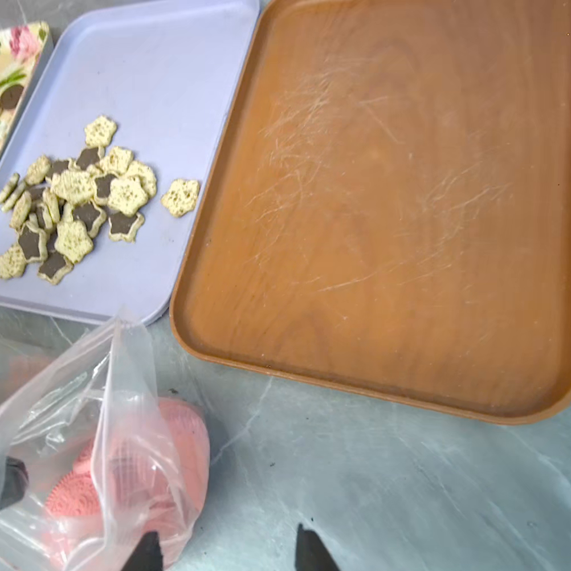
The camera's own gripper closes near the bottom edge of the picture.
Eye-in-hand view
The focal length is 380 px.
Operator: Which side would I find the brown tray at x=384, y=272 on relative to my fingers, left or right?
Robot: right
Operator: depth from camera for the lilac tray at x=145, y=65
Answer in centimeters. A rough figure will do.
Robot: 36
Operator: Exercise: find the lateral displacement from the fingertips to the lilac tray at x=145, y=65. Answer in centimeters. A rough figure will do.
Robot: left: 8
